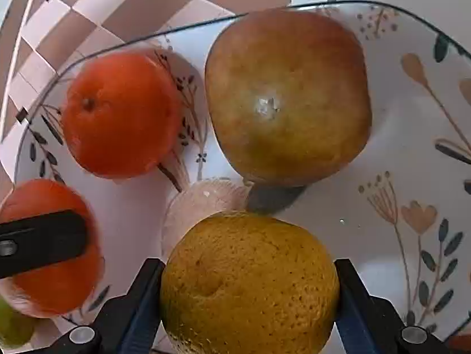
Q1. How wide is the brownish-green fruit @ <284, 75> from the gripper's point of view?
A1. 2.1 inches.

Q2. In this picture, how far from the camera is the dark orange @ <124, 108>?
A2. 5.6 inches.

Q3. Please compare the brownish-green fruit @ <284, 75> and the patterned plate and say which is nearer to the camera.
A3. The brownish-green fruit.

